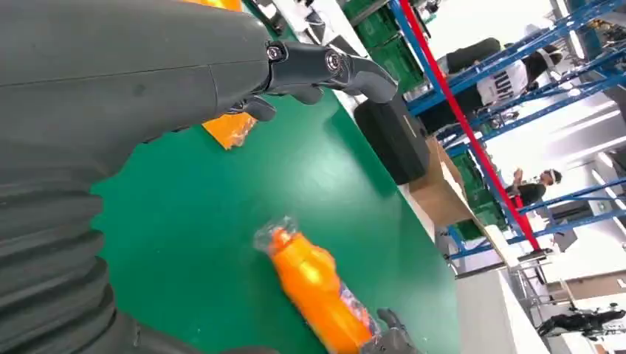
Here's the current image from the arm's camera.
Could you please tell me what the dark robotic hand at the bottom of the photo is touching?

It is touching an orange item in clear plastic wrapping.

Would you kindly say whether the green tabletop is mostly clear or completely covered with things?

The green tabletop is mostly clear.

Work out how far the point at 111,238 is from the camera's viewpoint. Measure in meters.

0.288

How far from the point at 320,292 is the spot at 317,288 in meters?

0.005

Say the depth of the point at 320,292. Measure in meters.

0.391

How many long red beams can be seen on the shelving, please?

One red beam

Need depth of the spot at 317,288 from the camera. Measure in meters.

0.391

